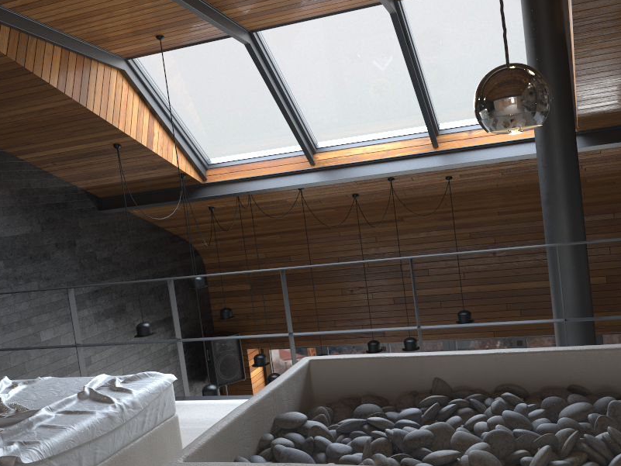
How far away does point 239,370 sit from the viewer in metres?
9.81

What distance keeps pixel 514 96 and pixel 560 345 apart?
4.11 metres

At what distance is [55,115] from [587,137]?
4.79 m

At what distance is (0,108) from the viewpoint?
6.00 metres

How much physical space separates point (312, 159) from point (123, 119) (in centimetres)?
193

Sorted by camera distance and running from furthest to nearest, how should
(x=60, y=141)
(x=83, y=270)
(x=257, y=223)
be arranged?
(x=257, y=223)
(x=83, y=270)
(x=60, y=141)

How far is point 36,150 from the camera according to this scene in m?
6.88

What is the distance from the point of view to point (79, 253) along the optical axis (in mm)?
7749

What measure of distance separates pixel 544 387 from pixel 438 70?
3.86 metres

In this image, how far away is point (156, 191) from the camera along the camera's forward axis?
7.96 metres

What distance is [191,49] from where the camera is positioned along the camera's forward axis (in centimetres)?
644

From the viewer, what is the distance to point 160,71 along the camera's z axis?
22.1ft

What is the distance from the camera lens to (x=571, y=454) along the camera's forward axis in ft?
7.69

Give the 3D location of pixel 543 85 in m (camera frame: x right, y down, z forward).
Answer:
(0.43, -0.27, 1.27)

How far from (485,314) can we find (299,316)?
262 cm

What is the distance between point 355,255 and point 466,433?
692cm

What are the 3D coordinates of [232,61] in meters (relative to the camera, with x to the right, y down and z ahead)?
(-0.73, -1.61, 6.50)

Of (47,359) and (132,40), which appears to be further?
(47,359)

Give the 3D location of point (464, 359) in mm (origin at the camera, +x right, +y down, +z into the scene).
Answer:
(717, 590, 3187)

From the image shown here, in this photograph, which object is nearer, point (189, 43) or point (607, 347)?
point (607, 347)

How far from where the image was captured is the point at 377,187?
775 centimetres

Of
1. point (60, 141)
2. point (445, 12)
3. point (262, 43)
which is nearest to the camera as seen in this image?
point (445, 12)

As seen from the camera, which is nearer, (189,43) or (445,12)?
(445,12)
